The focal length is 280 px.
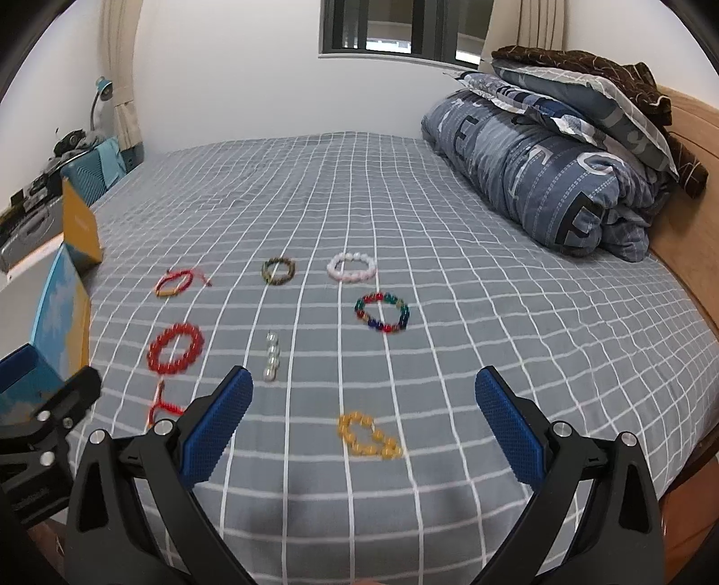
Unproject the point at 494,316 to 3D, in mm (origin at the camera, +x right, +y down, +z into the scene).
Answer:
(162, 30, 326)

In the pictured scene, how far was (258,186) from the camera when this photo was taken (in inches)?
27.86

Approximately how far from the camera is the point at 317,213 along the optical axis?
58.5 centimetres

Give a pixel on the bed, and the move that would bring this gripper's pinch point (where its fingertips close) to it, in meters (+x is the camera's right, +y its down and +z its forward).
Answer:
(516, 341), offset (0.178, 0.022, 0.164)

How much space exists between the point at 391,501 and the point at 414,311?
22.0cm

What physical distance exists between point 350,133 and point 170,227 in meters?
0.831

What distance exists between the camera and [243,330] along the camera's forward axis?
0.966 feet

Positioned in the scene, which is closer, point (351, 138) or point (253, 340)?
point (253, 340)

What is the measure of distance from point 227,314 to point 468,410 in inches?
11.48

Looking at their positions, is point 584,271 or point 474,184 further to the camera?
point 474,184

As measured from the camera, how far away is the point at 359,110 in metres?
1.001

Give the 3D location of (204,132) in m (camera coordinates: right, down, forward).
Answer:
(-0.764, -0.754, 0.970)

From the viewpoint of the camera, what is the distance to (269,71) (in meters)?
0.844

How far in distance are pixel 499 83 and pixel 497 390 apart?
2.812 ft

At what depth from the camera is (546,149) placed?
43.3 centimetres

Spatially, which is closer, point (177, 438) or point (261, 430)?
point (177, 438)

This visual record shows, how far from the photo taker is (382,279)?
1.263 feet

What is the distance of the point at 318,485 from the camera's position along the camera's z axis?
0.173 meters
